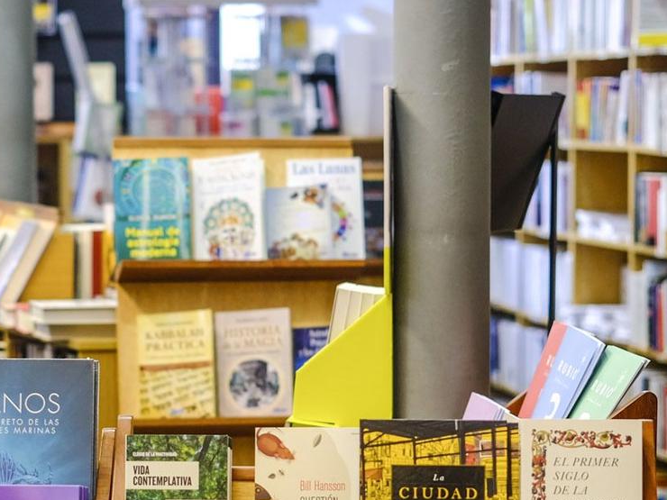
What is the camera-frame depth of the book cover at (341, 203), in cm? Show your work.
Edges: (329, 157), (329, 257)
Actual size parallel to the image plane ≈ 27.5 cm
Apparent size = 257 − 157 = 100 px
Focal length ≈ 2120 px
Distance = focal length × actual size / apparent size = 2120 × 27.5 / 100 = 583.0 cm
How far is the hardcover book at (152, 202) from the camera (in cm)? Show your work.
Edges: (152, 157), (152, 259)
Actual size parallel to the image plane ≈ 27.9 cm
Apparent size = 259 − 157 = 102 px
Distance = focal length × actual size / apparent size = 2120 × 27.9 / 102 = 579.9 cm
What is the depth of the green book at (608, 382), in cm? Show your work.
Edges: (626, 349), (589, 419)
Actual size parallel to the image plane ≈ 12.7 cm
Apparent size = √((626 − 589)² + (419 − 349)²) = 79 px
Distance = focal length × actual size / apparent size = 2120 × 12.7 / 79 = 340.8 cm
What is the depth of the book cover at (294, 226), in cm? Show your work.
Edges: (298, 186), (298, 259)
Actual size parallel to the image plane ≈ 20.2 cm
Apparent size = 259 − 186 = 73 px
Distance = focal length × actual size / apparent size = 2120 × 20.2 / 73 = 586.6 cm
